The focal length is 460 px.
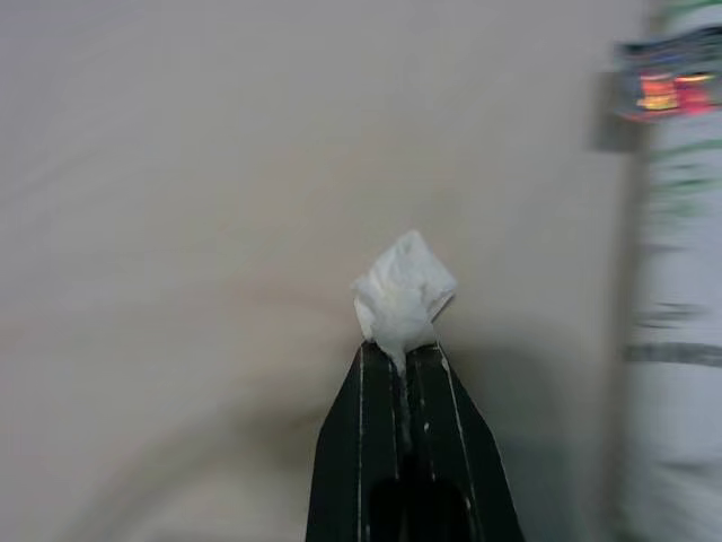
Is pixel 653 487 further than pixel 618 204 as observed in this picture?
No

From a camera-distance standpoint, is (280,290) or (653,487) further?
(280,290)

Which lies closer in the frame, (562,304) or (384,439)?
(384,439)

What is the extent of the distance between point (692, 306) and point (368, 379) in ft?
0.197

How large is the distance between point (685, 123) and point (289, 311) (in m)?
0.096

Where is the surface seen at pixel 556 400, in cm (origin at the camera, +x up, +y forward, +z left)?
(-2.7, 9.5, -4.0)

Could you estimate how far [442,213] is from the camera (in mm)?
113

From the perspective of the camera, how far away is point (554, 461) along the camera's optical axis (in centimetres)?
9.0

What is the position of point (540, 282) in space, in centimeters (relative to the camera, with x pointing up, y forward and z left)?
(-0.3, 10.4, -4.0)

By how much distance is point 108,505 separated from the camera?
10.1cm

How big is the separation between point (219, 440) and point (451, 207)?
77 millimetres

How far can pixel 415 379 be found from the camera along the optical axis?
82mm

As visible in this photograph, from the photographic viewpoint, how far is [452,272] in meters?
0.108

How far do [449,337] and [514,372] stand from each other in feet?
0.052

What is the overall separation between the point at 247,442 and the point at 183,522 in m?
0.021

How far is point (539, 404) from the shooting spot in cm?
9.6

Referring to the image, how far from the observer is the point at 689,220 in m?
0.088

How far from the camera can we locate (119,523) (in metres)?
0.099

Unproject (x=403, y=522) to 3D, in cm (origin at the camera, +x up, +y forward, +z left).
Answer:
(-3.7, 6.7, -0.6)

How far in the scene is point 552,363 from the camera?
9.8 cm

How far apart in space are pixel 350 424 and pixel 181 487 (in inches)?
2.02
